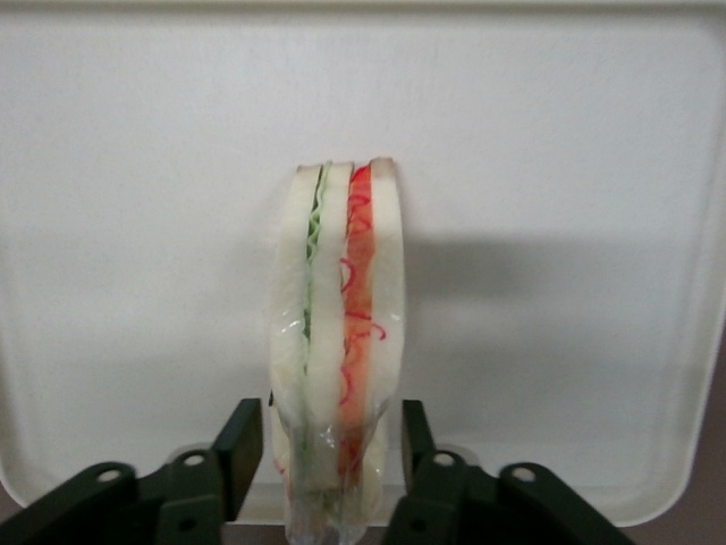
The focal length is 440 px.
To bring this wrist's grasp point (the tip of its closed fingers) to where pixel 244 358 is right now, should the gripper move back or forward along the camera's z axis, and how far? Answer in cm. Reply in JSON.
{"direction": "forward", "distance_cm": 6.9}

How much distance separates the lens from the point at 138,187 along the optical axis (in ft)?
0.690

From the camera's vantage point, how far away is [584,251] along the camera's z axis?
8.49 inches

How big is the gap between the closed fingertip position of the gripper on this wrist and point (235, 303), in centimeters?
9.1

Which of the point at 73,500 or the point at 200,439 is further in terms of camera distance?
the point at 200,439

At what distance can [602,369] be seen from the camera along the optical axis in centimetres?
23.1

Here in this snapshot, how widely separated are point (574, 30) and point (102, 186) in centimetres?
22.8

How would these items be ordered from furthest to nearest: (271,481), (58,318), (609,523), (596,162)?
(271,481)
(58,318)
(596,162)
(609,523)

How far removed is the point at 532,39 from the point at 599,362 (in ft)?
0.532

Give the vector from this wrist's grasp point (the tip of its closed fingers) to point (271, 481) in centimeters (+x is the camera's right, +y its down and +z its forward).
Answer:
(-4.2, 6.5, 8.9)

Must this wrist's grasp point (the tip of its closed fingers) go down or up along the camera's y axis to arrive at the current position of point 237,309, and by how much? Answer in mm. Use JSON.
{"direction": "up", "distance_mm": 37}

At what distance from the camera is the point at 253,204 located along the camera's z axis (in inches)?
8.34

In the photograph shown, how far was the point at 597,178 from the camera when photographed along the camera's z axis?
207 mm

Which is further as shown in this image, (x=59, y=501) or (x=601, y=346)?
(x=601, y=346)

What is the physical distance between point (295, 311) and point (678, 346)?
20.4 cm

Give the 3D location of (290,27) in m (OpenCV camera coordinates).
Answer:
(-0.033, -0.110, 0.192)

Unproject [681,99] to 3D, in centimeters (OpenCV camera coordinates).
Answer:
(14.2, -8.1, 19.8)

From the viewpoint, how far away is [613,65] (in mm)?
194

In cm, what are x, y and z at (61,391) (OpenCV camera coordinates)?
(-16.6, 6.1, 23.8)

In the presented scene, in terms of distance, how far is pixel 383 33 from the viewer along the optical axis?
7.57 inches

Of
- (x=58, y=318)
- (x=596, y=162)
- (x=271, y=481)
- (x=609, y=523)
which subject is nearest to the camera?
(x=609, y=523)

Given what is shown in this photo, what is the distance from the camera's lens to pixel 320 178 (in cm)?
19.4

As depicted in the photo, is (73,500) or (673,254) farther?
(673,254)

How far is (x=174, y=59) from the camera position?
19.6 cm

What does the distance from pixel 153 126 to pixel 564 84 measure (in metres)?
0.189

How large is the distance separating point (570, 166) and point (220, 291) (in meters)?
0.180

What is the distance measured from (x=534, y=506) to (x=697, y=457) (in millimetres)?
215
